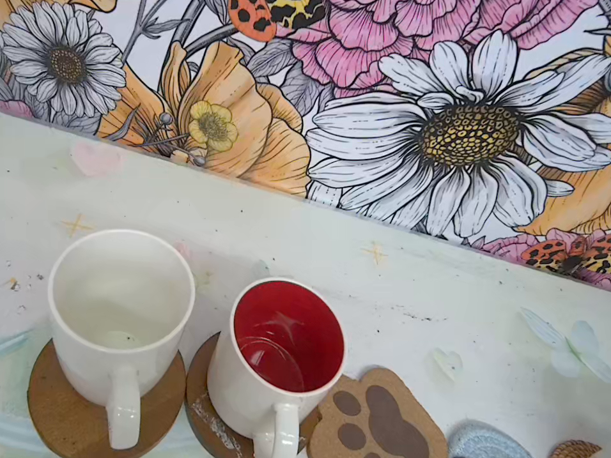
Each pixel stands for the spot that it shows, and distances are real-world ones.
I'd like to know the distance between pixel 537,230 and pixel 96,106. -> I get 58.2 cm.
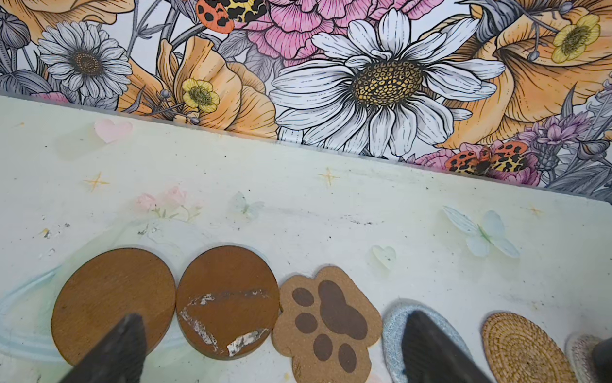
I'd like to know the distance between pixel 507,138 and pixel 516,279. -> I get 22.9 cm.
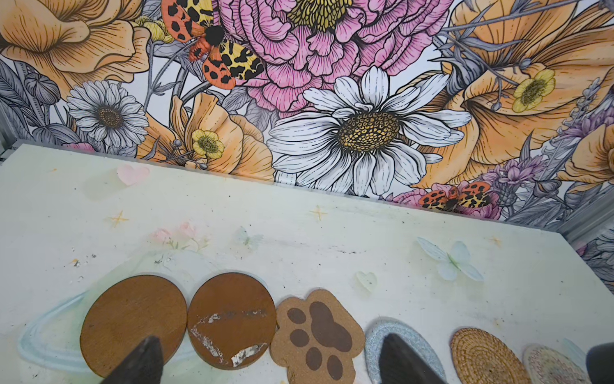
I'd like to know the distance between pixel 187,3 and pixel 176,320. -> I get 37.7 cm.
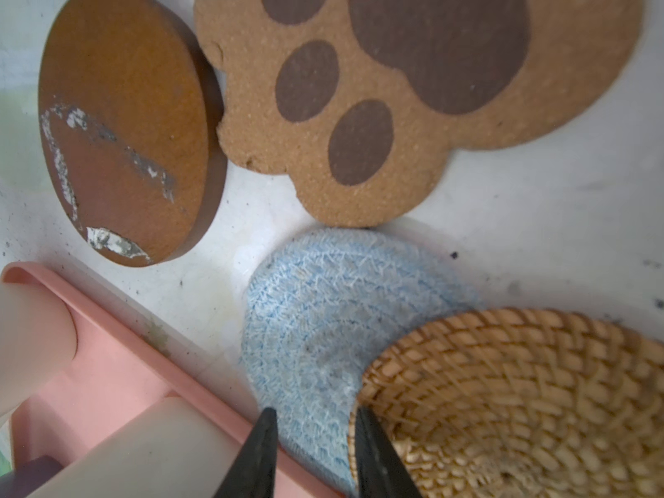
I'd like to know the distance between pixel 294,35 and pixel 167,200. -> I get 7.7 cm.
